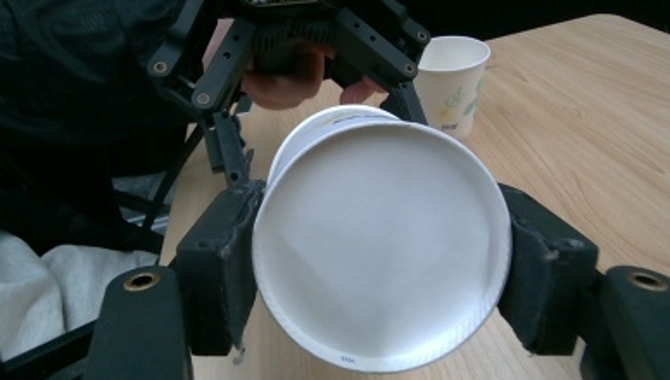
What distance is point (499,164) from the camera at? [centimetres]
Approx. 32.6 cm
camera to point (334,63) distance pls
[centimetres]
Approx. 21.3 cm
At what distance from the camera does point (549,120) appear? [centimetres]
Approx. 36.0 cm
